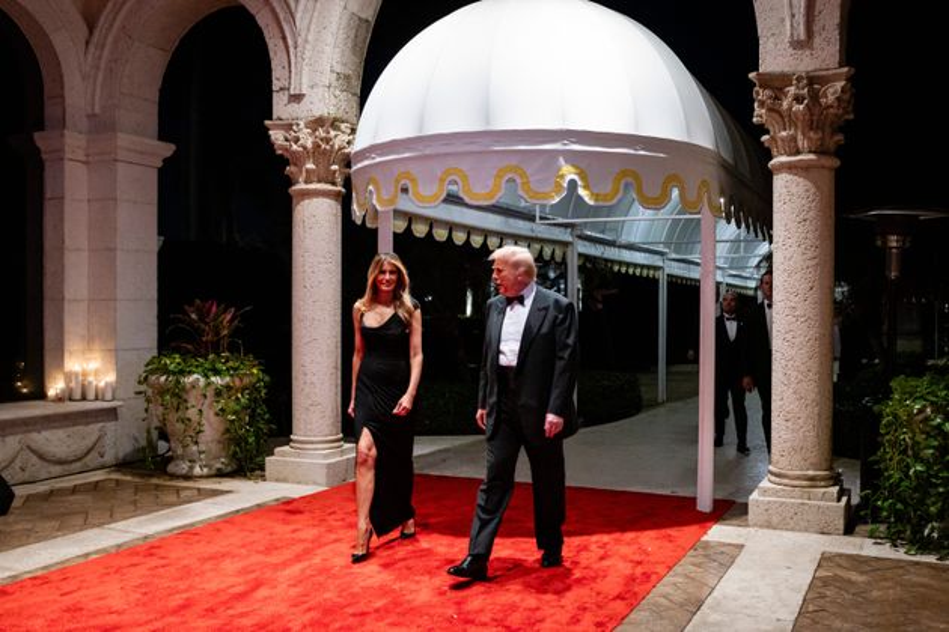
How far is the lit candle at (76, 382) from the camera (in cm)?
890.6
